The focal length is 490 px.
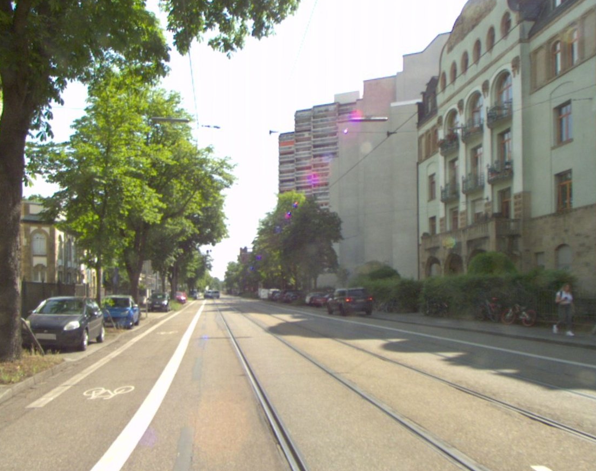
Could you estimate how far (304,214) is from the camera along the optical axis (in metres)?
58.3

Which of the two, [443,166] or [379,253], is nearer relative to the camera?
[443,166]

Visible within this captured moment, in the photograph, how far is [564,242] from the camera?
88.4 feet

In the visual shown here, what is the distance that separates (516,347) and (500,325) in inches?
259

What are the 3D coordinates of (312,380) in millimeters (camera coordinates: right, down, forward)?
(228, 2641, 8825)

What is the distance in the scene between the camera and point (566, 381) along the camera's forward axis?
913cm

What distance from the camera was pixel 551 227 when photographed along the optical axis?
92.1 ft

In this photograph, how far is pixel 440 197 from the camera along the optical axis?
40.7 m

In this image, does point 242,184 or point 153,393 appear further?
point 242,184

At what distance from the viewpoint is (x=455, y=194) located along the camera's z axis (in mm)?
37263

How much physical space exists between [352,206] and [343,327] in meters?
52.4

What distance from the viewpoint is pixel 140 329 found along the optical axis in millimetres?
21503

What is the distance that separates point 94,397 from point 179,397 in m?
1.50

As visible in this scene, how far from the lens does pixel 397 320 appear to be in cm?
2582

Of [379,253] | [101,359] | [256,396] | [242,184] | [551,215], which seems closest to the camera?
[256,396]

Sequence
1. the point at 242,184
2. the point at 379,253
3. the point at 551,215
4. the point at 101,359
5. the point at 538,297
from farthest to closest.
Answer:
the point at 379,253 > the point at 551,215 > the point at 242,184 > the point at 538,297 > the point at 101,359

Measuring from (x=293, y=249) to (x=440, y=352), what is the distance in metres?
47.2

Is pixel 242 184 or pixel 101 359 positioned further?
pixel 242 184

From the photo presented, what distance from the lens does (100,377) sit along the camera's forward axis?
931 centimetres

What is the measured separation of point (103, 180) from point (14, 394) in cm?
1150

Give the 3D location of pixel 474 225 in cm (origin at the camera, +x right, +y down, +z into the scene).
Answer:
(1018, -45, 3122)

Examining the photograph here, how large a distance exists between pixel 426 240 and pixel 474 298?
15138mm

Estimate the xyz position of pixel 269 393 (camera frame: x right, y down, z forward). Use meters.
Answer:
(-0.48, 2.54, 7.74)
